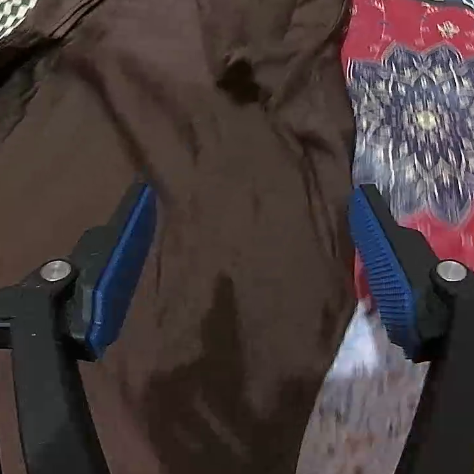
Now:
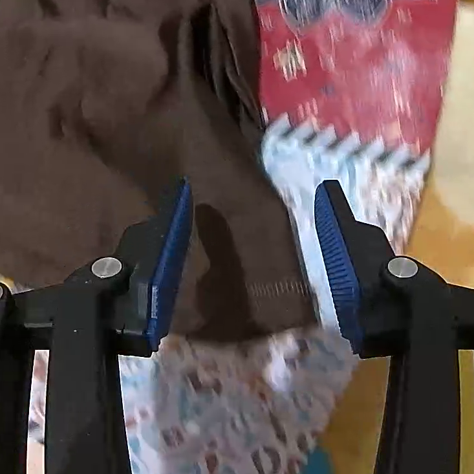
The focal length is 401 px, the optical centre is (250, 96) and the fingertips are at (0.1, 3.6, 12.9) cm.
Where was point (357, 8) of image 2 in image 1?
[445, 209]
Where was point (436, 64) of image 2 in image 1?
out of view
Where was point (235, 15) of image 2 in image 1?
[339, 204]
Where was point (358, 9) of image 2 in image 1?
[446, 209]
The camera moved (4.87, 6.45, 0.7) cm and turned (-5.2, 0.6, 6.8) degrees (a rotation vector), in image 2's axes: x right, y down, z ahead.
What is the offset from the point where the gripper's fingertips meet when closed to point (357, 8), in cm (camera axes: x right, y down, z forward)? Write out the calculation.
Match in image 1: (445, 209)
Lens distortion: too large to triangulate
Depth ≈ 16.7 cm
Right of the camera ≈ 4.7 cm
Down from the camera ≈ -3.8 cm
From the fingertips = (right, down, depth) - fingertips = (4.7, -3.8, 16.7) - (0.1, 3.6, 12.9) = (4.6, -7.4, 3.8) cm
Between the fingers? no
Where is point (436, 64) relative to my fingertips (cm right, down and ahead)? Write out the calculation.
Match in image 1: out of view, so can't triangulate
Depth ≈ 14.8 cm
Right of the camera ≈ 7.4 cm
Down from the camera ≈ -1.3 cm
From the fingertips = (right, down, depth) - fingertips = (7.4, -1.3, 14.8) - (0.1, 3.6, 12.9) = (7.3, -4.9, 1.9) cm
Between the fingers? no
